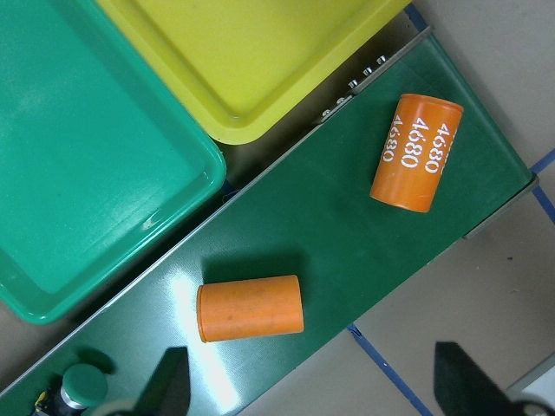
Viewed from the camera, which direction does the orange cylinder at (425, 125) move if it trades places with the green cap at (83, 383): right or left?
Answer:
left
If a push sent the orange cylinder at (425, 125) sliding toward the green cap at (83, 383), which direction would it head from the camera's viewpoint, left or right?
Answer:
left
